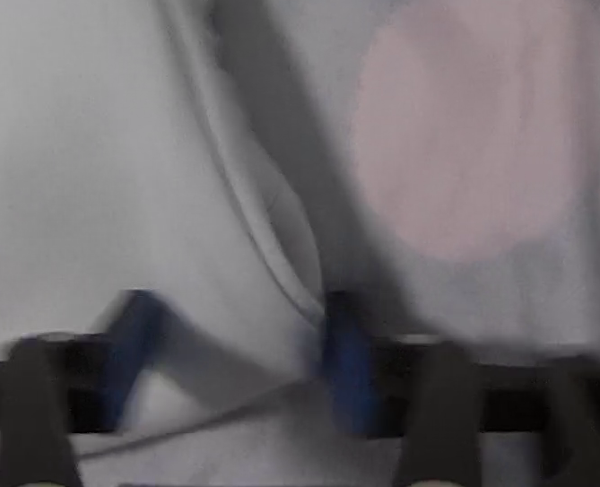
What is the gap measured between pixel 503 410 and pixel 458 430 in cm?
1.9

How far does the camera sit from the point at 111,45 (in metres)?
0.153

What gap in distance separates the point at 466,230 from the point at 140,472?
0.356 feet

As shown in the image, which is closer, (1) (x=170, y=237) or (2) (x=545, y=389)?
(2) (x=545, y=389)

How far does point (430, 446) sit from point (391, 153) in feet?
0.318

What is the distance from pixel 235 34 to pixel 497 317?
105 millimetres

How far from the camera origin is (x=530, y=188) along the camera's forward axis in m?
0.145

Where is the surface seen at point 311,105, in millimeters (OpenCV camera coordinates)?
(3, -35, 169)

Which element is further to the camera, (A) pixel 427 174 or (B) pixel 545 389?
(A) pixel 427 174

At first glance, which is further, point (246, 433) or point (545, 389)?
point (246, 433)

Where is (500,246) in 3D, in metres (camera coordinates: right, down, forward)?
(0.045, 0.001, 0.147)

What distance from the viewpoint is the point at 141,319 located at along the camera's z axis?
0.404 ft

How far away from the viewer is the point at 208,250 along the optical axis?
139 mm

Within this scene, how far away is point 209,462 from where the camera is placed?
6.66 inches

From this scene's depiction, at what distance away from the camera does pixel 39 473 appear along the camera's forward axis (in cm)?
6.4

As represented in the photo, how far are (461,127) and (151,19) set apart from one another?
0.078m

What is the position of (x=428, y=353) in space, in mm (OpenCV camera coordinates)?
(20, 17, 102)

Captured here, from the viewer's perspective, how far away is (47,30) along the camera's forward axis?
0.530 ft

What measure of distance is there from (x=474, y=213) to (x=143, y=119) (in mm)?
79

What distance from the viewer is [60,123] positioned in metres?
0.156

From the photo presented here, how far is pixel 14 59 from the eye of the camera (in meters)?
0.166
